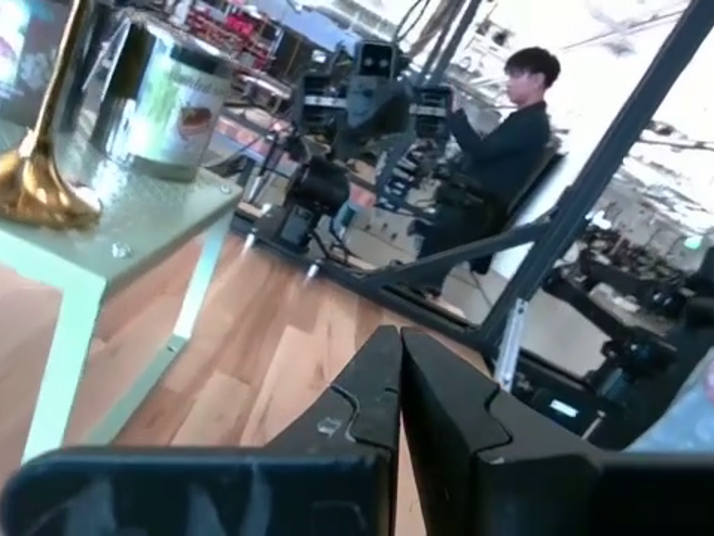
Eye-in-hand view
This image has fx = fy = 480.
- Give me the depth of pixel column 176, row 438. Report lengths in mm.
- It's about 340mm away.
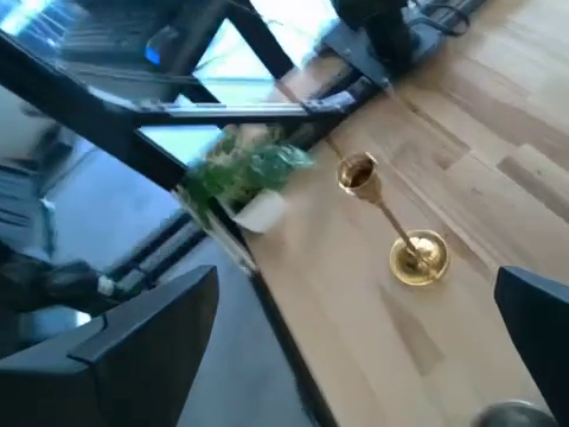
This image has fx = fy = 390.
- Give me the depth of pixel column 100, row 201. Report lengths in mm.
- It's about 2601mm away.
